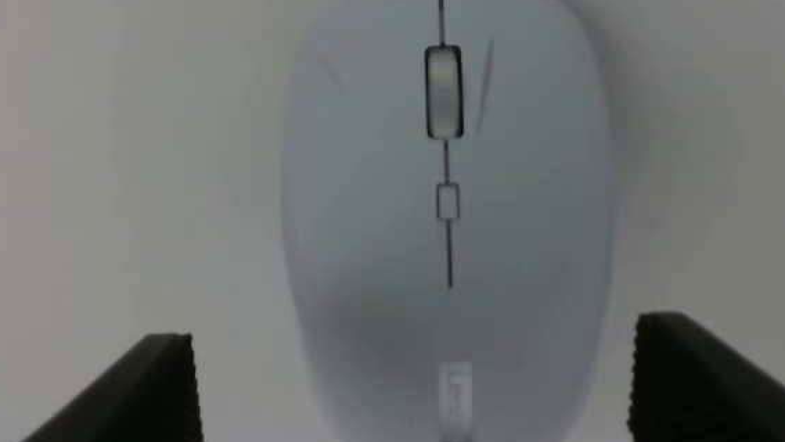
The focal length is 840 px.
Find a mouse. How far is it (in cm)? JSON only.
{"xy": [446, 212], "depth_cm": 13.9}
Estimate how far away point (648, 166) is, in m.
0.162
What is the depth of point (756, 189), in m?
0.164
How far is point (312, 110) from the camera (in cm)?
14.5
